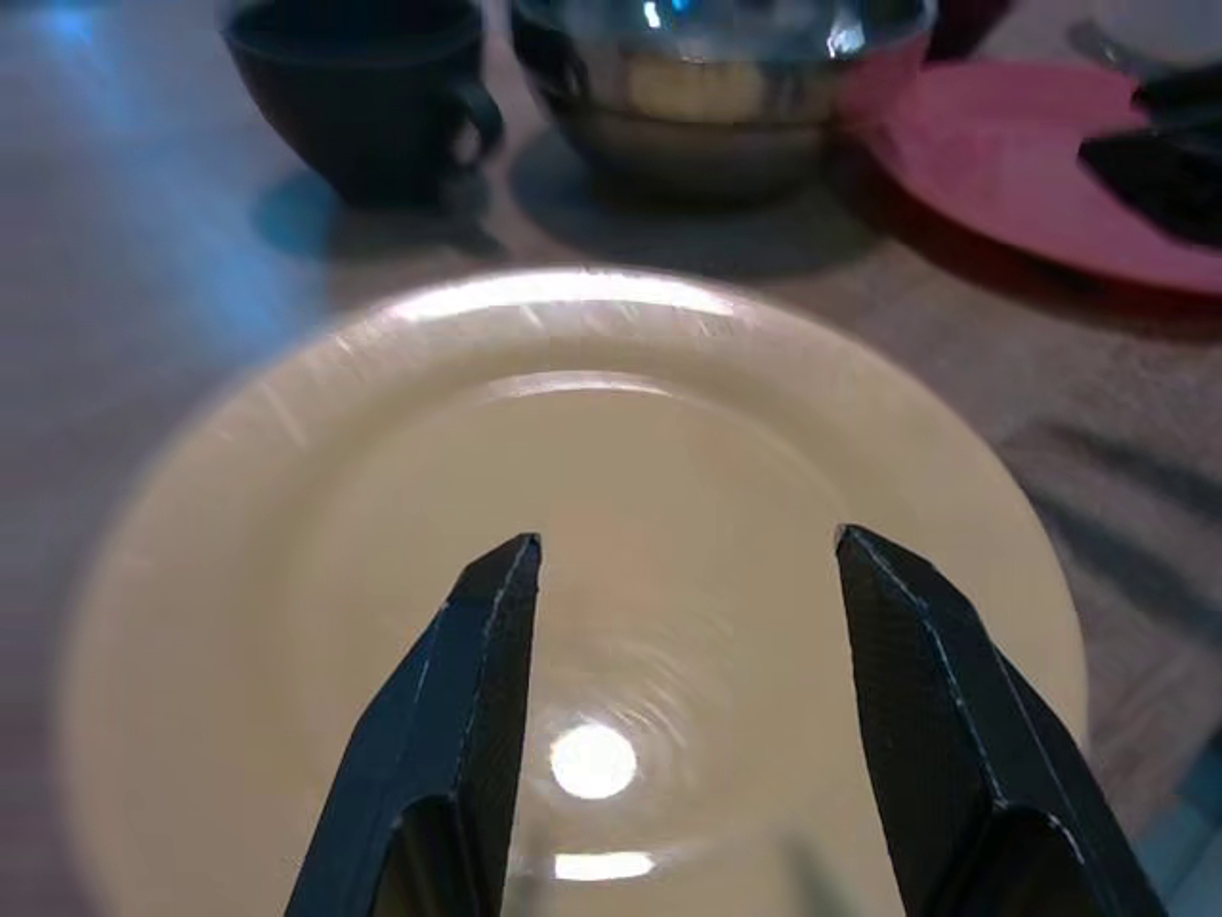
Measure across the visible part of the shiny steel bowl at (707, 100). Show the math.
Real size ≈ 13.6 cm
Endpoints: (539, 100), (892, 100)
Apparent size = 892 − 539 = 353 px
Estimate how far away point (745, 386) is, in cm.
23.0
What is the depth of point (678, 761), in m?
0.153
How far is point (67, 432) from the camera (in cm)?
21.2
